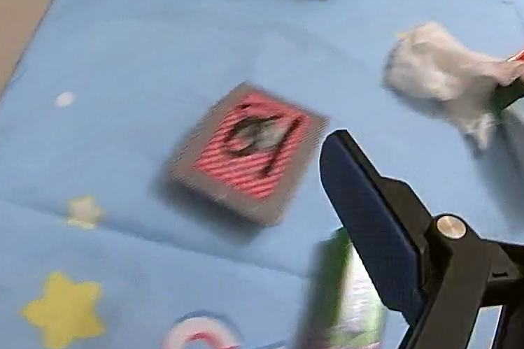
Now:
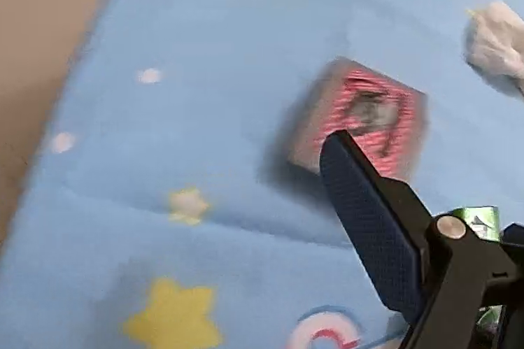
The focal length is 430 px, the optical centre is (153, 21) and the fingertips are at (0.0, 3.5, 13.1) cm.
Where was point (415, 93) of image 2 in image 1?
[315, 116]
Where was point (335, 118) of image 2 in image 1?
[219, 140]
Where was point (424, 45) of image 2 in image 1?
[336, 69]
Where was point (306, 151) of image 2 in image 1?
[188, 170]
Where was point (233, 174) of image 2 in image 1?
[126, 187]
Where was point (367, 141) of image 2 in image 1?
[248, 162]
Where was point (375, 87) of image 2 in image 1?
[269, 110]
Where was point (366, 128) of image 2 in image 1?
[250, 149]
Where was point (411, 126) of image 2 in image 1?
[299, 148]
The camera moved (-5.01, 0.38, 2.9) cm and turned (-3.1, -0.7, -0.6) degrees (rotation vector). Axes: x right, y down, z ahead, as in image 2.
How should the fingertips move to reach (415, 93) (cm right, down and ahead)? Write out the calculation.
Match in image 1: (315, 116)
Lens distortion: too large to triangulate
Depth ~ 20.5 cm
Right of the camera ~ 14.6 cm
Down from the camera ~ 4.0 cm
From the fingertips = (right, down, depth) - fingertips = (14.6, 4.0, 20.5) - (0.0, 3.5, 13.1) = (14.6, 0.5, 7.4) cm
Between the fingers? no
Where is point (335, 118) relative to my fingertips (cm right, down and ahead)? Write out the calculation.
Match in image 1: (219, 140)
Lens distortion: too large to triangulate
Depth ~ 18.3 cm
Right of the camera ~ 8.4 cm
Down from the camera ~ 4.5 cm
From the fingertips = (right, down, depth) - fingertips = (8.4, 4.5, 18.3) - (0.0, 3.5, 13.1) = (8.4, 1.0, 5.2) cm
Between the fingers? no
